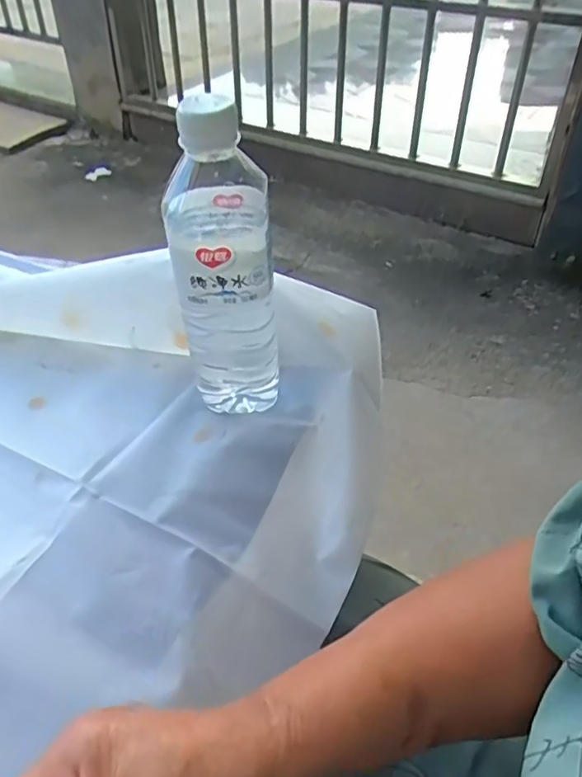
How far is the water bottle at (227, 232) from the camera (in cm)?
39.8
